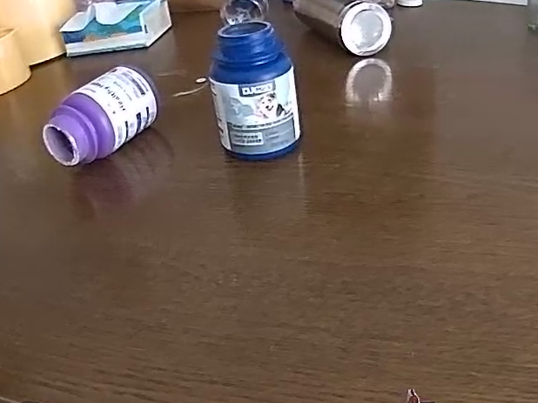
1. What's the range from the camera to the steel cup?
0.503 meters
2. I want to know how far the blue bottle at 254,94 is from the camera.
0.352 meters
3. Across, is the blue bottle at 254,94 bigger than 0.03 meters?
Yes
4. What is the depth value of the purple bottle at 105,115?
0.398 meters
